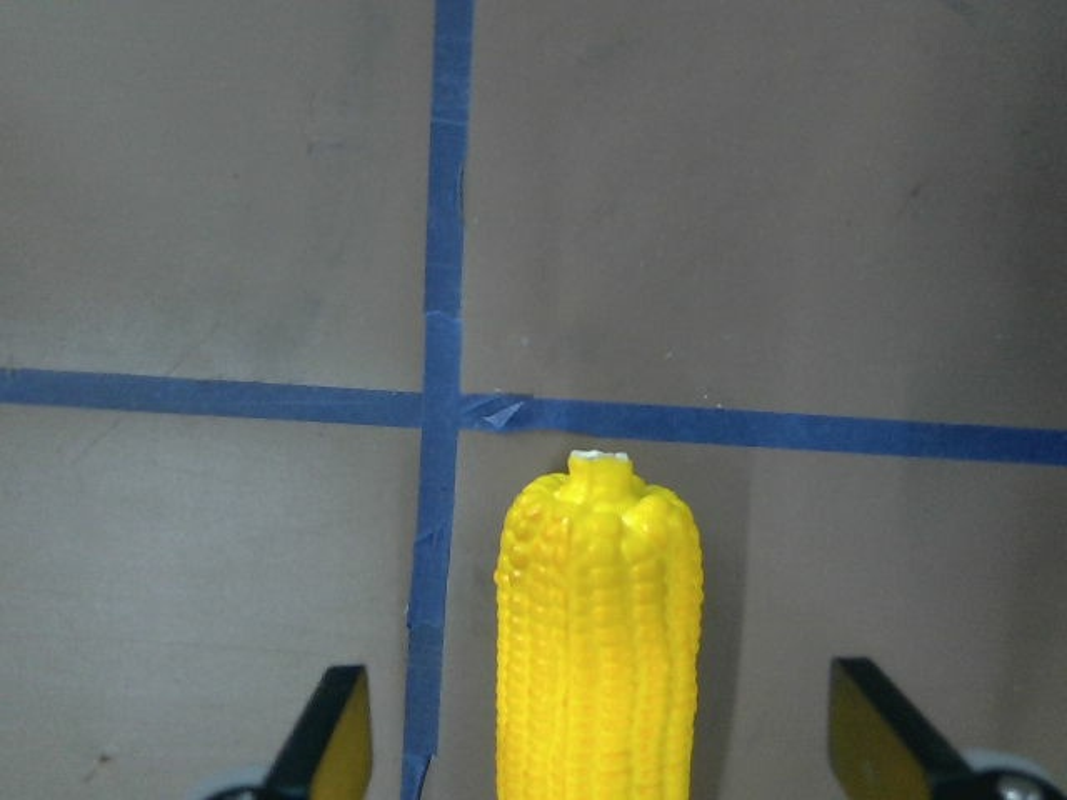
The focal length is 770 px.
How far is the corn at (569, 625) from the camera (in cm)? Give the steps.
Real span ≈ 4.7 cm
Endpoints: (499, 625), (699, 625)
Apparent span = 699 − 499 = 200 px
Distance from the camera = focal length × real span ÷ apparent span = 770 × 4.7 ÷ 200 = 18.1 cm
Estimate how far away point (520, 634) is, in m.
0.18
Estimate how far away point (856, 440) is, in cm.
21.1
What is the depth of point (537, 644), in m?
0.17
